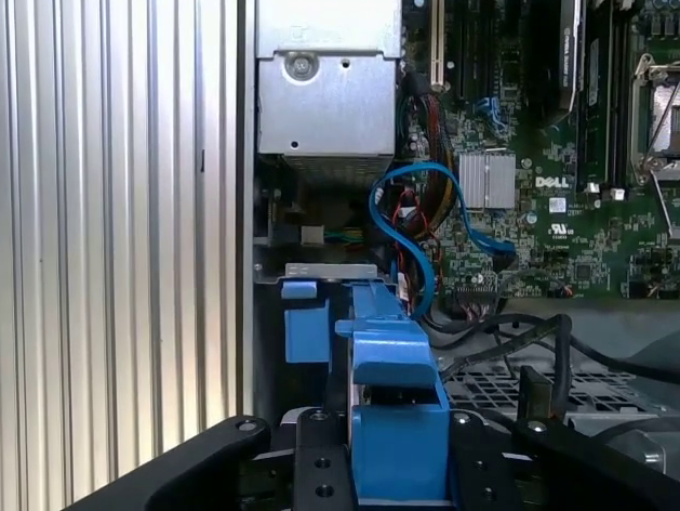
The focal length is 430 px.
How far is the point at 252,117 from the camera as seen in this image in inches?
7.49

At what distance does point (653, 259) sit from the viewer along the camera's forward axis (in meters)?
0.340

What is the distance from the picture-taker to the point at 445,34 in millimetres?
330

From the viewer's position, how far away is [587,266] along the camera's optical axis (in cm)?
34.1

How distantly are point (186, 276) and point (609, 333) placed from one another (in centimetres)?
35.8

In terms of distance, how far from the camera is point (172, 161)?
35.8cm

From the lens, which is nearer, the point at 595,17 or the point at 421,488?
the point at 421,488

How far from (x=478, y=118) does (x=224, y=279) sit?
0.798 feet

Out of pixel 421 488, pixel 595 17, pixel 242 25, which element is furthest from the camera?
pixel 595 17

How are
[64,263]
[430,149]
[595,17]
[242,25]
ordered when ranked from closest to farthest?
[242,25]
[430,149]
[595,17]
[64,263]

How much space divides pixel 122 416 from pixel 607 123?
45.0 centimetres

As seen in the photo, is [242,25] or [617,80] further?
[617,80]

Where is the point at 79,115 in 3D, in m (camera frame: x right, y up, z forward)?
(-0.219, 0.118, 0.357)

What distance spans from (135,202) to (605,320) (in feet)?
1.334

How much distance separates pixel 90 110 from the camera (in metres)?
0.357

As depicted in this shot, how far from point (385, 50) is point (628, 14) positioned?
0.839 feet

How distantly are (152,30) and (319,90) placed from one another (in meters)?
0.247

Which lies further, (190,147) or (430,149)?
(190,147)

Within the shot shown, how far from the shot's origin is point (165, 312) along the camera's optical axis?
36.1cm

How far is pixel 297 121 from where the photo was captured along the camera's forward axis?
0.640ft

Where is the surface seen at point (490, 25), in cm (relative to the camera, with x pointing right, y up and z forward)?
(11.7, 17.9, 33.2)

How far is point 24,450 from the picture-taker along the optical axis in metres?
0.365

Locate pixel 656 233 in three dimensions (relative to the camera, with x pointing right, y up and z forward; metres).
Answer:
(0.256, 0.018, 0.341)
